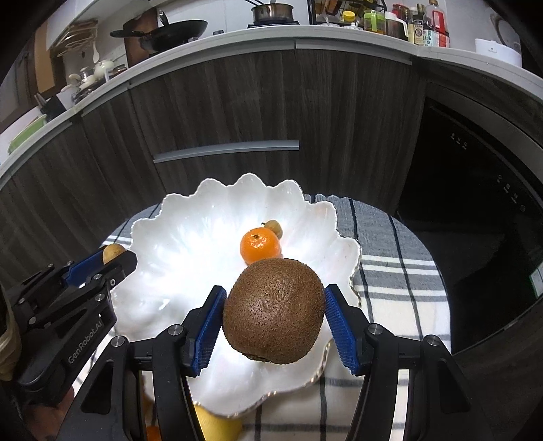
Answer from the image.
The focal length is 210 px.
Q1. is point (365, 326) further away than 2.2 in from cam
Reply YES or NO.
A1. YES.

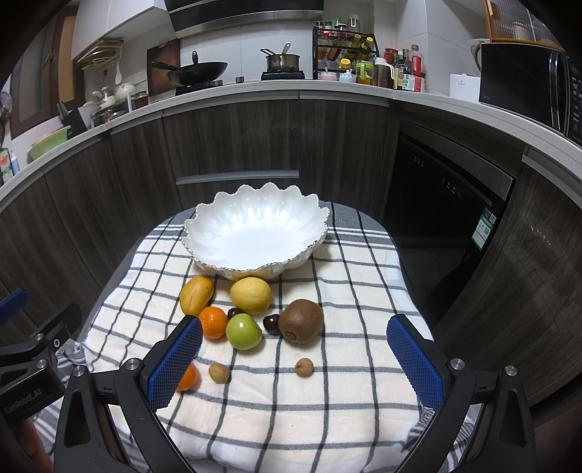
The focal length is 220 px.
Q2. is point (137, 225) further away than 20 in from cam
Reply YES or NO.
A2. YES.

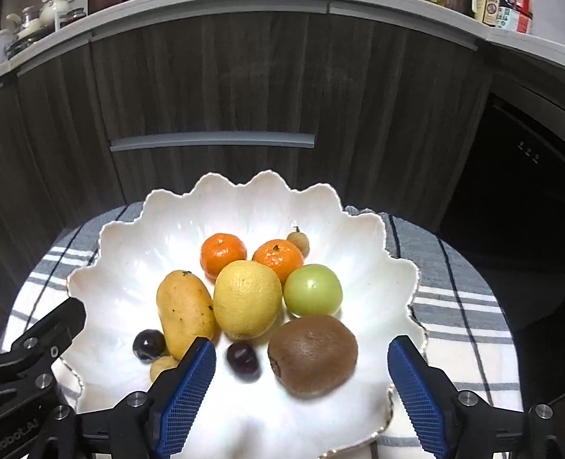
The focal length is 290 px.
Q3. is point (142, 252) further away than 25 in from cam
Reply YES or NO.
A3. NO.

